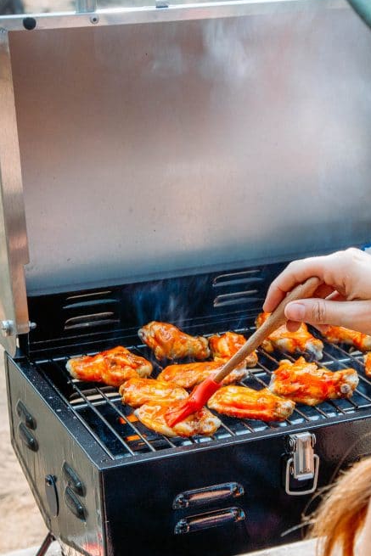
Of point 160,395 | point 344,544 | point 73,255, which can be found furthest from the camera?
point 73,255

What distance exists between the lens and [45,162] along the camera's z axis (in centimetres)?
250

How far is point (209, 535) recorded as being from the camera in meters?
1.83

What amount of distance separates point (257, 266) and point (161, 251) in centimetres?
28

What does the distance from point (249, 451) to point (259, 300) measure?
87 centimetres

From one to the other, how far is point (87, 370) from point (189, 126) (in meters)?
0.81

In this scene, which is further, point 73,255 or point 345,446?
point 73,255

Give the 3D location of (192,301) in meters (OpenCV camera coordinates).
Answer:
(0.02, 0.06, 2.57)

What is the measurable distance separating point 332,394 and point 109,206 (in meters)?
0.86

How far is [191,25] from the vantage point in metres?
2.52

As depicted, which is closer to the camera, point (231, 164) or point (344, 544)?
point (344, 544)

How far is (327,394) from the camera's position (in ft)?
6.92

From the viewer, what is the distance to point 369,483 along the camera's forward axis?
1.19m

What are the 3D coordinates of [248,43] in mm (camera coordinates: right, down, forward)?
(172, -640, 2606)

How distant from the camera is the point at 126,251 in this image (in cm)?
265

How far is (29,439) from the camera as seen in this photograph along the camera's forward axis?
2.21 meters

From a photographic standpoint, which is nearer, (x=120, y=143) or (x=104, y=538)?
(x=104, y=538)

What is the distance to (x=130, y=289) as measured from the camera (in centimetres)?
249

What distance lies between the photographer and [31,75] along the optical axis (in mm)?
2413

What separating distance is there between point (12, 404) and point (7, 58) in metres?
0.84

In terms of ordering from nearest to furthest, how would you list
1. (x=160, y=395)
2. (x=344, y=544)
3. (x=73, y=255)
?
(x=344, y=544) < (x=160, y=395) < (x=73, y=255)

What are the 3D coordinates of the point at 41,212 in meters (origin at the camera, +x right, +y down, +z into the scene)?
(-0.38, -0.17, 2.52)

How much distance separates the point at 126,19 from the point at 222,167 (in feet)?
2.07
